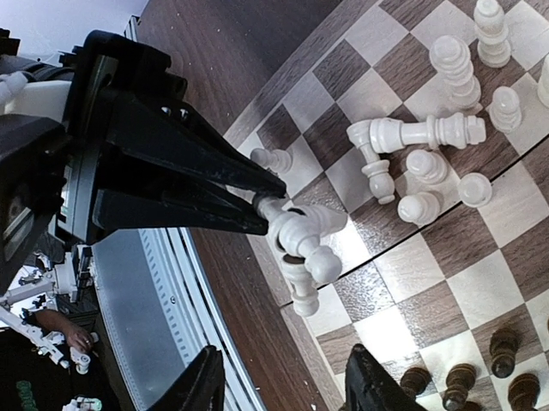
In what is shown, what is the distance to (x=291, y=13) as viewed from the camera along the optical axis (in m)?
0.22

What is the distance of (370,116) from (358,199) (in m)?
0.05

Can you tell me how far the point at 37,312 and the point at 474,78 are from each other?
118.6 cm

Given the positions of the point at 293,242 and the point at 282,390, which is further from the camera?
the point at 282,390

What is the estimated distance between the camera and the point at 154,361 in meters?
0.41

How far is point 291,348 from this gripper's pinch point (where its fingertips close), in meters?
0.14

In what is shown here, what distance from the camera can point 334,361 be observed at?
164 millimetres

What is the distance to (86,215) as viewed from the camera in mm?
105

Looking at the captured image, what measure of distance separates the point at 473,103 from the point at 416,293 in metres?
0.10

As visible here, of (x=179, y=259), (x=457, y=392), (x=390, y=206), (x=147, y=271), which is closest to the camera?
(x=457, y=392)

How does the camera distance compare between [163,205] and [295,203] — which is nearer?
[163,205]

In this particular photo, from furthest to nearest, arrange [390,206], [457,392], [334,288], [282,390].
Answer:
[282,390]
[334,288]
[390,206]
[457,392]

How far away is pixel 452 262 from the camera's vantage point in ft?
0.40

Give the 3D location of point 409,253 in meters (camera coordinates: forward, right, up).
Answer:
(0.136, 0.066, -0.025)

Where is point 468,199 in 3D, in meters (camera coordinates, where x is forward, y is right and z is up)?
(0.095, 0.072, 0.001)

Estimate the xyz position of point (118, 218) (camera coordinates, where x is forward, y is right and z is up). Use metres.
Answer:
(0.109, -0.067, -0.007)

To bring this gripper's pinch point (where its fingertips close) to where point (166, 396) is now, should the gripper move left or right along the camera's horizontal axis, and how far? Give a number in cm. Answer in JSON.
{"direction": "left", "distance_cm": 3.0}

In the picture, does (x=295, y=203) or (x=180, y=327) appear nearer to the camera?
(x=295, y=203)

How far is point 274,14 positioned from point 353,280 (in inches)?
9.20

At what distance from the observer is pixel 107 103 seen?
0.09 meters

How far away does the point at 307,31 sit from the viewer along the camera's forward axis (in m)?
0.20

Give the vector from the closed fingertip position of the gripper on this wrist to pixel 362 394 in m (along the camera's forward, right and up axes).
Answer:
(-0.021, 0.023, -0.002)

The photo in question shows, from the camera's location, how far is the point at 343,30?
0.516 feet

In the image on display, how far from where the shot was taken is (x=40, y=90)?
85mm

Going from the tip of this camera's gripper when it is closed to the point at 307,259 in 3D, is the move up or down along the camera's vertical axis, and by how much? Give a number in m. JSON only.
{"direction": "up", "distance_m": 0.035}

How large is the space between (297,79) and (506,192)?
0.471 ft

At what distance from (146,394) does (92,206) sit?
1.903 ft
